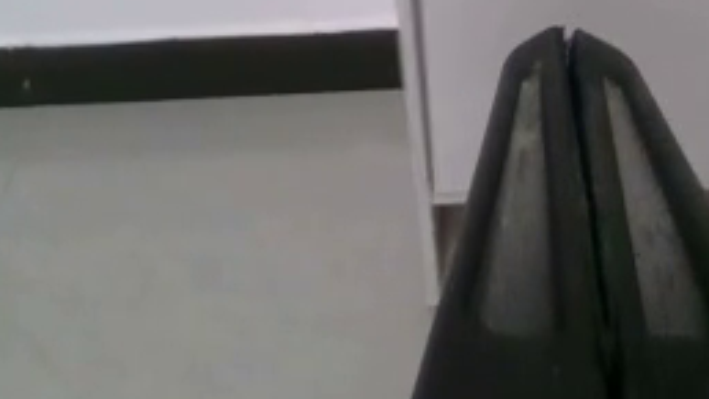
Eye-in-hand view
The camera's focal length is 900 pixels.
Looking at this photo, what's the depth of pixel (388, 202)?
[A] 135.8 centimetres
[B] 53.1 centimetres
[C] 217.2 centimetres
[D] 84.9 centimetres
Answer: D
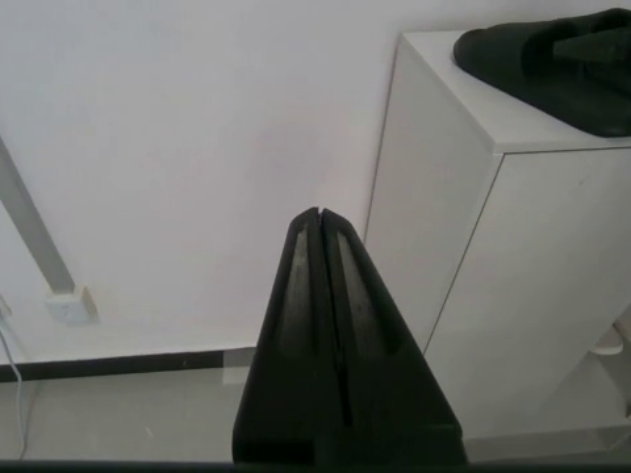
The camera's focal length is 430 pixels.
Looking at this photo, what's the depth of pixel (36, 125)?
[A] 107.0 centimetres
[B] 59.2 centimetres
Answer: B
